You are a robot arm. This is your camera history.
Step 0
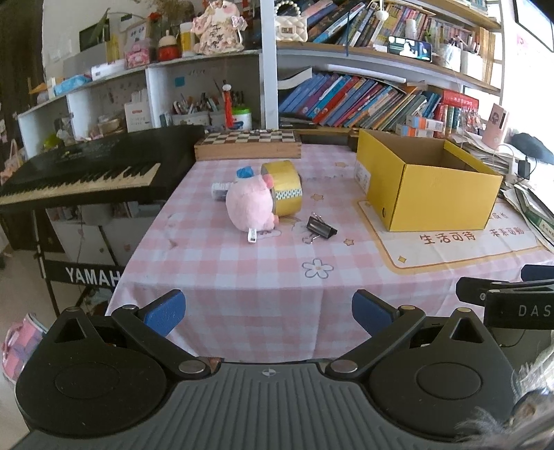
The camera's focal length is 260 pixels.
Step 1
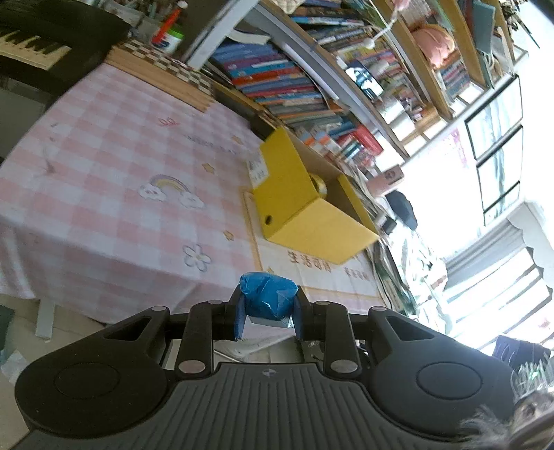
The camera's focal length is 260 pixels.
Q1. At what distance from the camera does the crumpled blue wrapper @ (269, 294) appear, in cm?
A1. 13.0 centimetres

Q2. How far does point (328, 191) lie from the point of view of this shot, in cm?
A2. 65.9 centimetres

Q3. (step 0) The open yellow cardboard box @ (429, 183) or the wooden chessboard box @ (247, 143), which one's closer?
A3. the open yellow cardboard box

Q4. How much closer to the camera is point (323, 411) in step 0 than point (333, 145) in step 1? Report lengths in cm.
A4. 90.0 centimetres

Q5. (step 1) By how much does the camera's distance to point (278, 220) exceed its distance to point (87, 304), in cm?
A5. 13.6 centimetres

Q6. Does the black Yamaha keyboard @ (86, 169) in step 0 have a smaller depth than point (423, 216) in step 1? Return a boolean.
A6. true

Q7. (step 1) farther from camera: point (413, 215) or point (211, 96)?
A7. point (413, 215)

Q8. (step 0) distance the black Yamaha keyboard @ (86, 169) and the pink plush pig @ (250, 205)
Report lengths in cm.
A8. 62.5 centimetres

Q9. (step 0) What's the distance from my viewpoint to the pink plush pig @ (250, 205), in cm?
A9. 35.9 centimetres

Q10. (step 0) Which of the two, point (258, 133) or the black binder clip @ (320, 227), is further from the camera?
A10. point (258, 133)

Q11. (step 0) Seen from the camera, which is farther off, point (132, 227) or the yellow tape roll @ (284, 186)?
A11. point (132, 227)

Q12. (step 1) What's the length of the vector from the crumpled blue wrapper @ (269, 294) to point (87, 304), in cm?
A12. 30.1 centimetres

